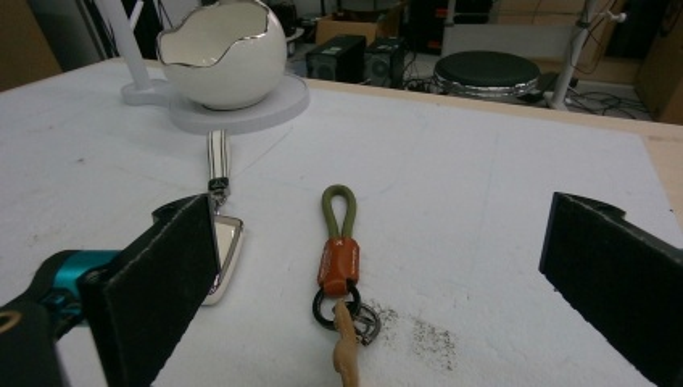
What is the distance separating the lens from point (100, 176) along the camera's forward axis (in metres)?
0.315

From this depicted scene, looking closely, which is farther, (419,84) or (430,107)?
(419,84)

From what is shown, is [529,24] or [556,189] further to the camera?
[529,24]

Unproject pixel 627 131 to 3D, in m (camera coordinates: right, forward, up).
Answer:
(0.282, 0.343, 0.060)

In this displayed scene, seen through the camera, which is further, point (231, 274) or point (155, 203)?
point (155, 203)

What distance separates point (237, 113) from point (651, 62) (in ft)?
7.945

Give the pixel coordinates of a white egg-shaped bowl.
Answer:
[221, 52]

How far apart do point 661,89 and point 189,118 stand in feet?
7.347

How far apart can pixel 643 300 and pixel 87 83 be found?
26.46 inches

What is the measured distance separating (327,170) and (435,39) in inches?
103.52

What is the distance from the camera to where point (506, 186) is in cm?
27.7

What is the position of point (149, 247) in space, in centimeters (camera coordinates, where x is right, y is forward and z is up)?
(-3.6, 6.5, -1.0)

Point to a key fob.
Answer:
(227,255)

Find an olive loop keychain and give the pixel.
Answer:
(339, 242)

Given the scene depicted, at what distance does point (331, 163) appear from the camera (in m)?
0.315

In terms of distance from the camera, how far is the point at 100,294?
0.054 meters

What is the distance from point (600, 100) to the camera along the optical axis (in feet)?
6.327

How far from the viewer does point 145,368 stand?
0.062m

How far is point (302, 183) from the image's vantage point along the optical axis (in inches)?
11.50

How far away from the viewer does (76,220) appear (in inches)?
10.48
